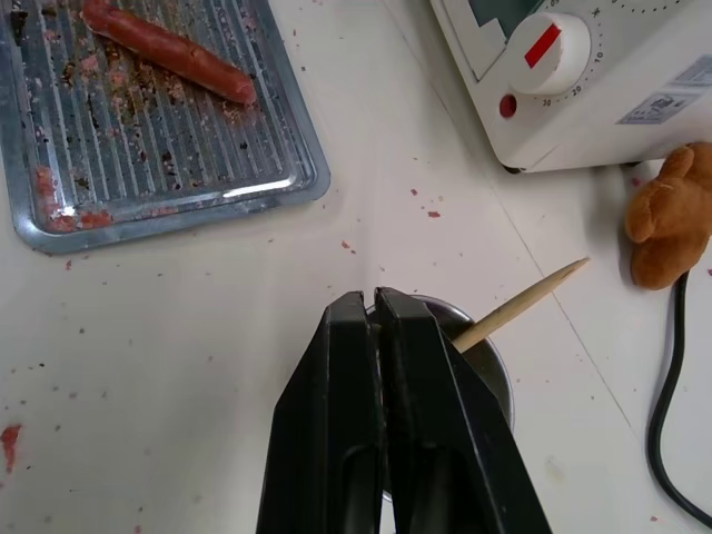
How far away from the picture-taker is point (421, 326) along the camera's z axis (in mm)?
76

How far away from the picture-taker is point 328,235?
248 millimetres

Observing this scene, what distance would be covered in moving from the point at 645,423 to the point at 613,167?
19.7 cm

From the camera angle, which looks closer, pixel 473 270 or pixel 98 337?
pixel 98 337

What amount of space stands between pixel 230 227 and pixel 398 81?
167mm

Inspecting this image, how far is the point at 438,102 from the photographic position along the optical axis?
317mm

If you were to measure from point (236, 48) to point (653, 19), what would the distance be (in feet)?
0.703

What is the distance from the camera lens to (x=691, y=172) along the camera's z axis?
0.296m

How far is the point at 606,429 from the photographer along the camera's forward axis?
0.879 ft

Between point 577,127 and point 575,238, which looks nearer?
point 577,127

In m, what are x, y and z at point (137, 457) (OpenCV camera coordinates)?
(-0.089, 0.080, 0.181)

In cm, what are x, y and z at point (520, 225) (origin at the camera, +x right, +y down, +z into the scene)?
(11.7, -2.8, 30.5)

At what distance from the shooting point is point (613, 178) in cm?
34.8

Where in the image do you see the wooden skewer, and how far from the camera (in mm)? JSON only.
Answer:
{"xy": [523, 303], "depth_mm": 125}

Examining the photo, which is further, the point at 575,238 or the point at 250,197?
the point at 575,238

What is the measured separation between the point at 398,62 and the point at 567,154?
13.3 centimetres

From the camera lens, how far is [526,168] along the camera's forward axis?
281mm

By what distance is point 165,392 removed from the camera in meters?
0.193
